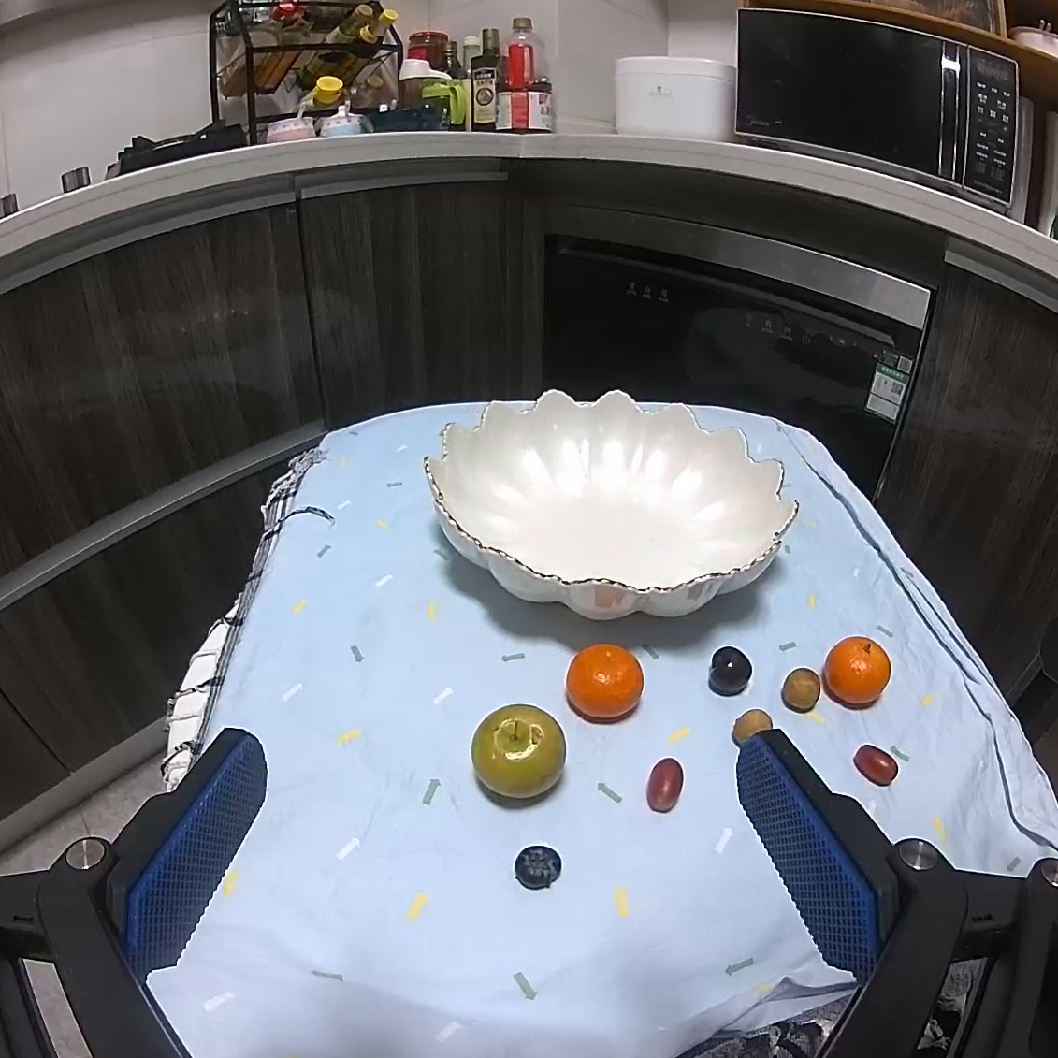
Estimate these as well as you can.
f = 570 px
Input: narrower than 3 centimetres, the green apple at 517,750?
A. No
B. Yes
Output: A
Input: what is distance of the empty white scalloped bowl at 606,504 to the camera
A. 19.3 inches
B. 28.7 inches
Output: A
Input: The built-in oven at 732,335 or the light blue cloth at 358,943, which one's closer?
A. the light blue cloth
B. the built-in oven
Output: A
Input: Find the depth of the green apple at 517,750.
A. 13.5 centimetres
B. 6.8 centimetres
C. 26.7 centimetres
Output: C
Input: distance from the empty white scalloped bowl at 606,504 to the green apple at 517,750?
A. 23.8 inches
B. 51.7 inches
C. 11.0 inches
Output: C
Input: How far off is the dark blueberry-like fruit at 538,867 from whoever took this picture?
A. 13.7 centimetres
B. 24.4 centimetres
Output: B
